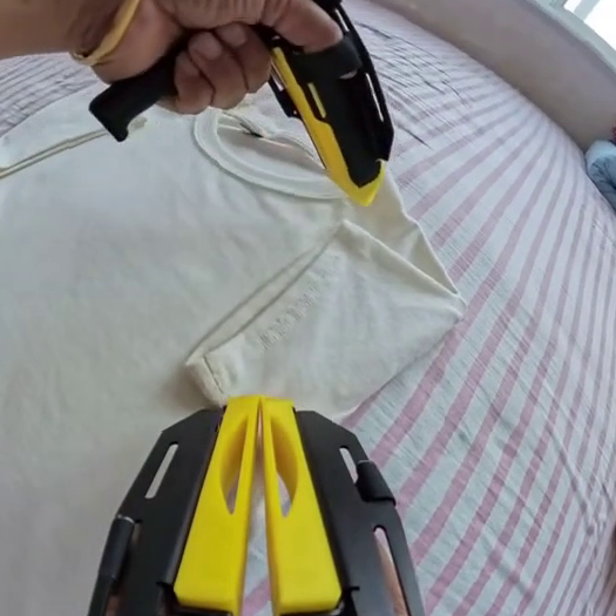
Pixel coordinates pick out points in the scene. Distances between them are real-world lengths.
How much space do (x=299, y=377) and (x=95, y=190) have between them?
0.24m

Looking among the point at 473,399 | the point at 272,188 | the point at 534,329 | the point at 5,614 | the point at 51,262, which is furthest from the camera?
the point at 534,329

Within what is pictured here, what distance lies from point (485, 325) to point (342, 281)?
158 millimetres

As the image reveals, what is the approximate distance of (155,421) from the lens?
17.5 centimetres

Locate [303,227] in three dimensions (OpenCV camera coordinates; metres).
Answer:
(-0.003, -0.070, 0.284)

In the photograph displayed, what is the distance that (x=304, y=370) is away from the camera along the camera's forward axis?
0.728 ft

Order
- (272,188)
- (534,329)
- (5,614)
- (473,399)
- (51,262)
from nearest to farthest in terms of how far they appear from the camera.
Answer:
(5,614), (51,262), (473,399), (272,188), (534,329)

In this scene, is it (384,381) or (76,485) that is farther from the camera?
(384,381)

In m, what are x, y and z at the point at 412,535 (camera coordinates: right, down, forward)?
(0.082, 0.155, 0.191)

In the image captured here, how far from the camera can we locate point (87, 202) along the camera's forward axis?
24.5cm

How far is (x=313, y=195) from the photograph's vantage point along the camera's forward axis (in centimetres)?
30.1

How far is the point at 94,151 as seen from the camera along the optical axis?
0.926ft

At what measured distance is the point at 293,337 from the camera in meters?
0.23

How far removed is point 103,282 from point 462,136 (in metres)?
0.57

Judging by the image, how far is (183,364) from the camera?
0.20 metres

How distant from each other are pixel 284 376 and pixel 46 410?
0.16m

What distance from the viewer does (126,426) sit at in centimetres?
16.8

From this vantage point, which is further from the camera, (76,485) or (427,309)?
(427,309)

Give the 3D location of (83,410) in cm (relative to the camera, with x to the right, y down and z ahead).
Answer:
(-13.8, 5.6, 16.4)

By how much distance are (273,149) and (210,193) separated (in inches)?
3.60

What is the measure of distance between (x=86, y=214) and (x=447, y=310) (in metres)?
0.32

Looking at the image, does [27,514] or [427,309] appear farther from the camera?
[427,309]

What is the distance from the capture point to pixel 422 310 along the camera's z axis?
0.906 feet
